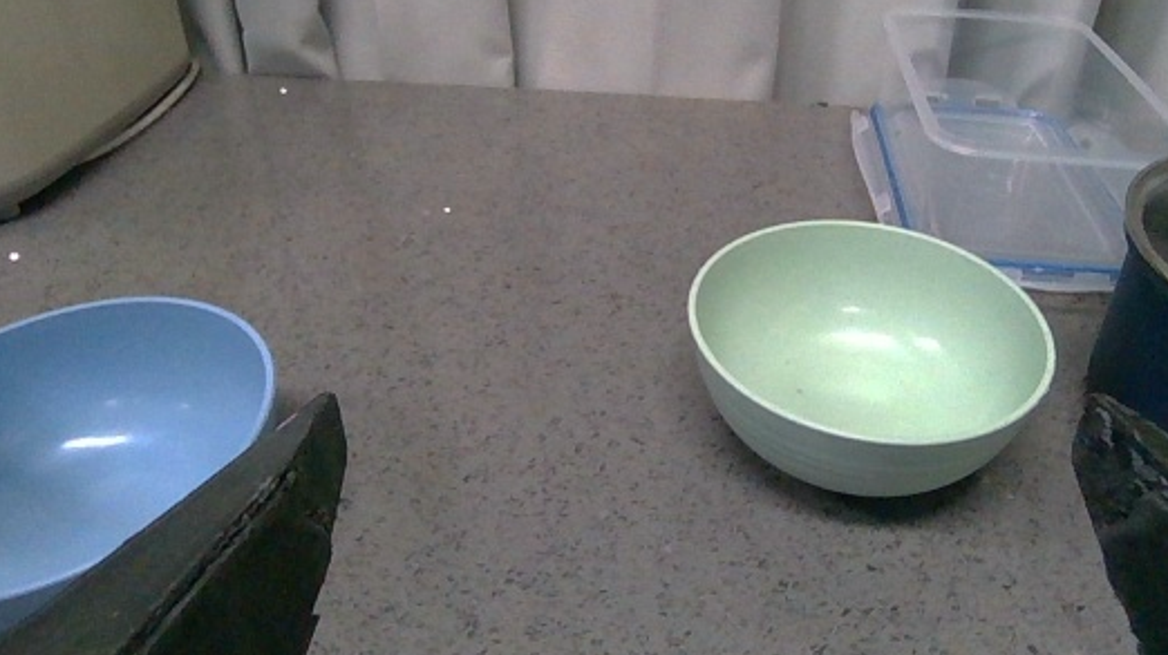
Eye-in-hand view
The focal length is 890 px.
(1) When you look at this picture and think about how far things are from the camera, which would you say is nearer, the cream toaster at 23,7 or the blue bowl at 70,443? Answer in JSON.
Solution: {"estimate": "blue bowl"}
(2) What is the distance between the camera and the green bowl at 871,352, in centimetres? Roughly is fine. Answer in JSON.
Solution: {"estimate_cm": 40}
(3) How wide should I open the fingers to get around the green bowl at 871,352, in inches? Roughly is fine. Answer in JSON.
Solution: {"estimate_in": 5}
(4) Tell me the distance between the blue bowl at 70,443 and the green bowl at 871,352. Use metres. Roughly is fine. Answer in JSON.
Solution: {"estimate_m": 0.33}
